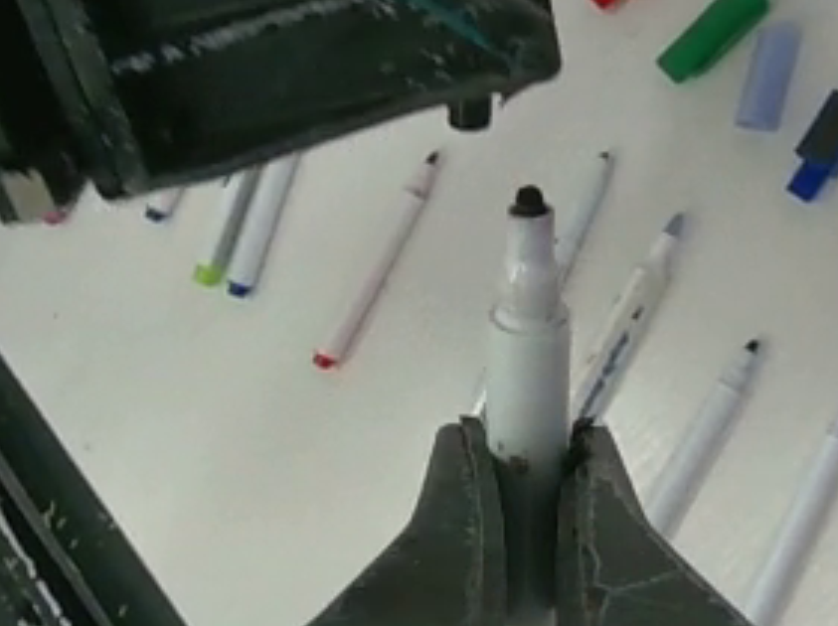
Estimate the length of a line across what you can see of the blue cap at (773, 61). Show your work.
Physical size: about 3.5 cm
Opposite edges: (755, 128), (784, 21)
Apparent size = sqrt((784 - 755)^2 + (128 - 21)^2) = 111 px
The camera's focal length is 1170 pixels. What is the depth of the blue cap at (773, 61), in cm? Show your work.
Depth = focal length * physical size / apparent size = 1170 * 3.5 / 111 = 36.9 cm
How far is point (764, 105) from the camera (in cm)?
35.9
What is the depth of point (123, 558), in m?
0.461
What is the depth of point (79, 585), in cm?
47.0
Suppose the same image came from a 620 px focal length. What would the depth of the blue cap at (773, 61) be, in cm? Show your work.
Depth = focal length * physical size / apparent size = 620 * 3.5 / 111 = 19.5 cm
